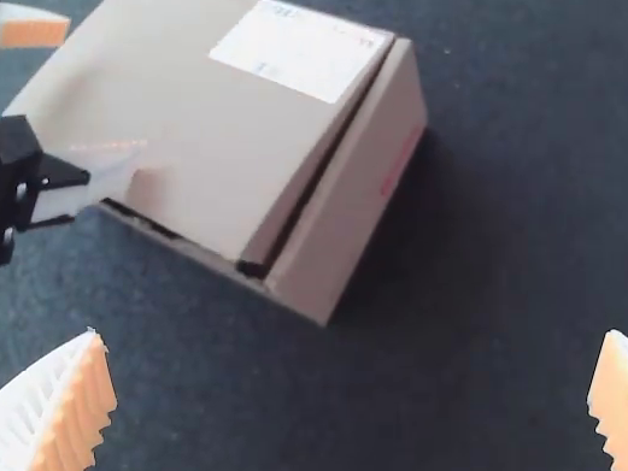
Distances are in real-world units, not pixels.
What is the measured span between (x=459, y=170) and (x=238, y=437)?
18.6cm

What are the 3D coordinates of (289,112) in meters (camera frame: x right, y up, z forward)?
(-0.010, 0.052, 0.277)

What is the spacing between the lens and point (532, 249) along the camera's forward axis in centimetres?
32.9

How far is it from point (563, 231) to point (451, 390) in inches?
3.99

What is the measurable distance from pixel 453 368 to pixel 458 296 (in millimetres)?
37

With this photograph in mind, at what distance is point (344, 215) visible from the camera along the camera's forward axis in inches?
11.81

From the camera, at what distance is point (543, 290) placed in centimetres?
32.2

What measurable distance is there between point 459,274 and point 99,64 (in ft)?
0.710

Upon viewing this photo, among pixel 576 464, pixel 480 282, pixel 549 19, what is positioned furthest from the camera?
pixel 549 19

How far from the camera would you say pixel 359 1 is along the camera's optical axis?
0.402 metres

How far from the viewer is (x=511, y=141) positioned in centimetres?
34.9

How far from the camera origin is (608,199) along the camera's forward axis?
32.7 cm

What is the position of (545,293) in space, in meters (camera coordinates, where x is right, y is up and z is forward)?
(0.117, -0.029, 0.321)

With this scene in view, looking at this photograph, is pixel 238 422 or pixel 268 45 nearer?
pixel 268 45

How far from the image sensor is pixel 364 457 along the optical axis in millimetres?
318

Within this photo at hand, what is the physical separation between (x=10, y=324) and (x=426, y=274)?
0.269 m

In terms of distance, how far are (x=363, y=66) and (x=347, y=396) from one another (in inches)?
6.42

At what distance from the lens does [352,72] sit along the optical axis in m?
0.279

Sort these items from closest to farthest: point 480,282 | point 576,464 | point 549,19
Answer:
1. point 576,464
2. point 480,282
3. point 549,19

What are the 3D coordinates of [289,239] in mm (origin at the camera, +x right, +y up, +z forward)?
(-10, -1, 270)

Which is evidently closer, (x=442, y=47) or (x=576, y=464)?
(x=576, y=464)

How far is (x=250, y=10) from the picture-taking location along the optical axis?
0.998 ft

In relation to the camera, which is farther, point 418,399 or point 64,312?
point 64,312
